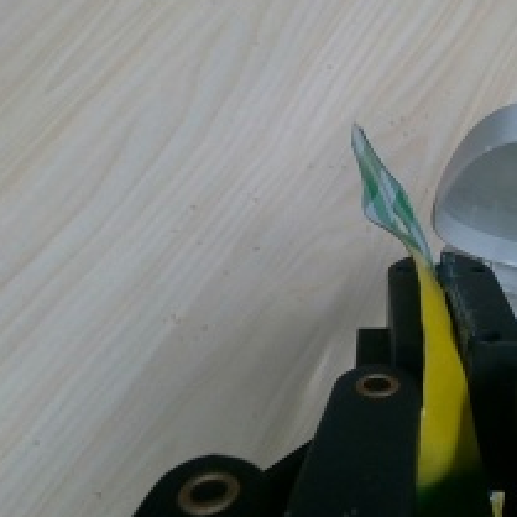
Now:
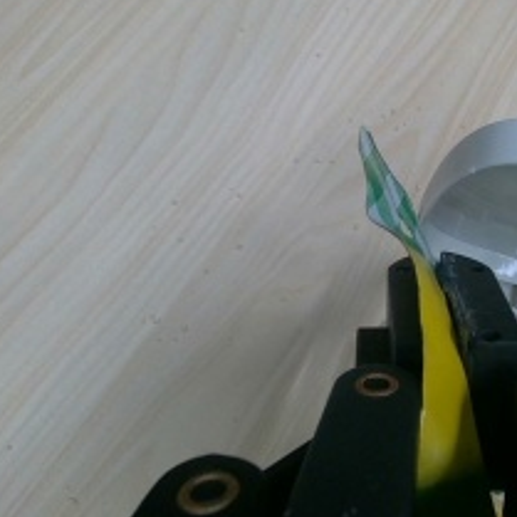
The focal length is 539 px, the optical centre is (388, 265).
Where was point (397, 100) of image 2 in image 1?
[406, 107]
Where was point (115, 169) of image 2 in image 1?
[137, 175]
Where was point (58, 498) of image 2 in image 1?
[83, 493]
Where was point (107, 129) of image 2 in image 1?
[129, 138]
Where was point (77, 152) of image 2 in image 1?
[101, 159]
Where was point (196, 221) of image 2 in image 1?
[215, 224]
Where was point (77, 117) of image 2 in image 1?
[101, 127]
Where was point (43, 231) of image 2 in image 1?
[68, 235]
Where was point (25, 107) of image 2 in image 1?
[52, 118]
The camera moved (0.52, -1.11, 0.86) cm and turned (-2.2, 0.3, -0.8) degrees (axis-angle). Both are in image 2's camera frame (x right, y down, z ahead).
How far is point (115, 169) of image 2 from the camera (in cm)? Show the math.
In image 1: (137, 175)
Lens distortion: small
Without the rotation = (137, 175) rotated by (2.2, -0.3, 0.8) degrees = (133, 150)
Shift in y = 150 − 169 = -19 px
Pixels from centre = 150 − 265 = -115 px
Depth = (focal length × move down − pixels from centre × move ahead) / shift = (539 × (-1.11) − (-115) × 0.86) / (-19) = (-598.29 − (-98.9)) / (-19) = -499.39 / (-19) = 26.3 cm
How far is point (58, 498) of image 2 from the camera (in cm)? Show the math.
In image 1: (83, 493)
Lens distortion: small
Without the rotation = (83, 493) rotated by (2.2, -0.3, 0.8) degrees = (81, 465)
Shift in y = 465 − 498 = -33 px
Pixels from centre = 465 − 265 = 200 px
Depth = (focal length × move down − pixels from centre × move ahead) / shift = (539 × (-1.11) − 200 × 0.86) / (-33) = (-598.29 − 172) / (-33) = -770.29 / (-33) = 23.3 cm
